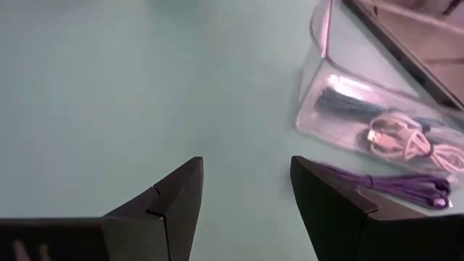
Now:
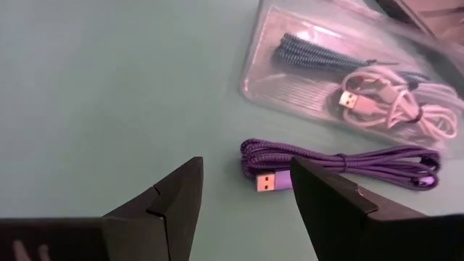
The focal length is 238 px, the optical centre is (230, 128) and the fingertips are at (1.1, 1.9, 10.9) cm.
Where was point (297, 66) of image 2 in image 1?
[336, 111]
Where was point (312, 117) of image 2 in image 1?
[346, 147]
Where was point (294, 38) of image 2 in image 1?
[333, 90]
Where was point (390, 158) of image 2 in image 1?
[409, 181]
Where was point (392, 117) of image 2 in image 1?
[408, 151]
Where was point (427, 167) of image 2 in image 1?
[439, 191]
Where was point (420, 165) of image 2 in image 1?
[433, 189]
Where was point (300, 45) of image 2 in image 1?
[337, 95]
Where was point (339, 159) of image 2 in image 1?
[367, 178]
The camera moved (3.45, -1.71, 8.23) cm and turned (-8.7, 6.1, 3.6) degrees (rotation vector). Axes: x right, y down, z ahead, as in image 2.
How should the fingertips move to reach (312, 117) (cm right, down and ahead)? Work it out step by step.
In image 1: (346, 147)
Lens distortion: small, but the parallax is too slight for a reliable depth
Depth by eye ≈ 19.2 cm
Right of the camera = (x − centre x) × depth ÷ focal length = (312 − 230) × 19.2 ÷ 238 = 6.6 cm
Down from the camera = (y − centre y) × depth ÷ focal length = (117 − 128) × 19.2 ÷ 238 = -0.9 cm
From the fingertips = (right, down, depth) − fingertips = (6.6, -0.9, 19.2) − (1.1, 1.9, 10.9) = (5.5, -2.8, 8.3) cm
Between the fingers? no
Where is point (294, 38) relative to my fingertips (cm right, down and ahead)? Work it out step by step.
In image 1: (333, 90)
Lens distortion: small, but the parallax is too slight for a reliable depth
Depth by eye ≈ 20.4 cm
Right of the camera ≈ 5.5 cm
Down from the camera ≈ -7.9 cm
From the fingertips = (right, down, depth) − fingertips = (5.5, -7.9, 20.4) − (1.1, 1.9, 10.9) = (4.4, -9.8, 9.5) cm
Between the fingers? no
